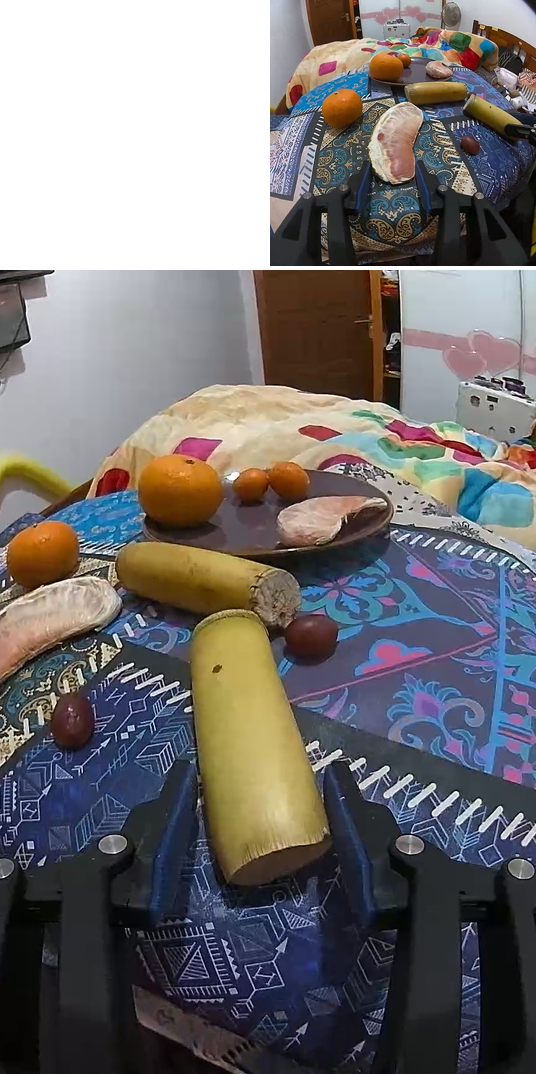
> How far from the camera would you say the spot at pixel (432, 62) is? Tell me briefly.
Roughly 261 mm.
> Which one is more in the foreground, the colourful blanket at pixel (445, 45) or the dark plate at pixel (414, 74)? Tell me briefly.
Looks like the dark plate.
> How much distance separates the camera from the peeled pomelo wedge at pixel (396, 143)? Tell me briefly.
Depth: 123 mm.
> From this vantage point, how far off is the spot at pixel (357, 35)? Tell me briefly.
That's 1436 mm.
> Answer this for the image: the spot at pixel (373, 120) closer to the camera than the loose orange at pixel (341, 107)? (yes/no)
no
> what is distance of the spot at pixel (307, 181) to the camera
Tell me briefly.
Around 112 mm.
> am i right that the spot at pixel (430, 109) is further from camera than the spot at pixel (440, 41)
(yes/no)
no
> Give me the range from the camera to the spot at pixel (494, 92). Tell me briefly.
Around 243 mm.
